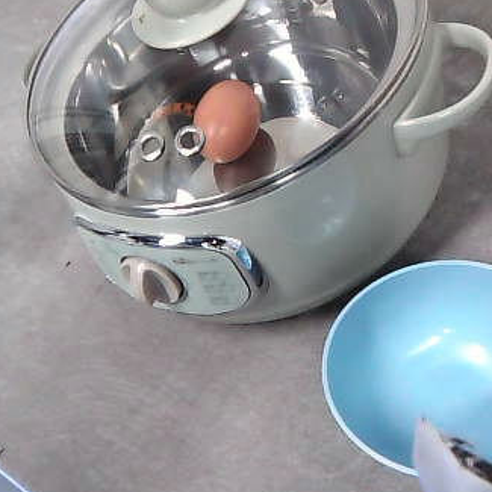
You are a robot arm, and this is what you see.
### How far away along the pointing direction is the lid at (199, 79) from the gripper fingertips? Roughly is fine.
15 inches.

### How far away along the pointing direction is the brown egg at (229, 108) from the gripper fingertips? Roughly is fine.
13 inches.

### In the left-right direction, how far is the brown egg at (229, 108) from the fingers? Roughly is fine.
Right 1 inch.

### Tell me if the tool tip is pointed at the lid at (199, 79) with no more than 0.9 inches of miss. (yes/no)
No.

